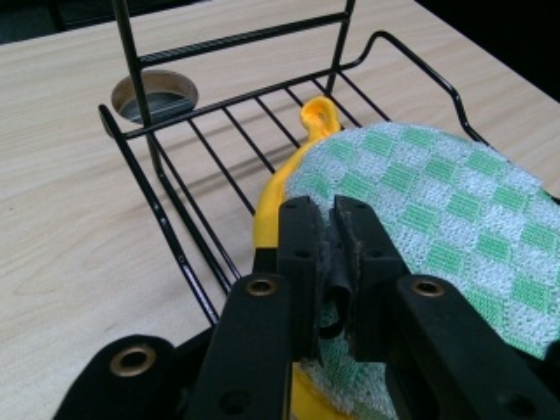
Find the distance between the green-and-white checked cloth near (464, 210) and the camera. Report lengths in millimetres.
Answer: About 101 mm.
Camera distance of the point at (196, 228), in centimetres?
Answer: About 17.7 cm.
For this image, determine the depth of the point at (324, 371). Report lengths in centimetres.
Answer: About 8.4 cm.
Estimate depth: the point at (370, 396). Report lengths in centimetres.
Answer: About 7.9 cm.
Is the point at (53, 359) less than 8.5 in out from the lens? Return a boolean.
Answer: True
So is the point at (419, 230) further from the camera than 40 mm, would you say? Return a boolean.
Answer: True
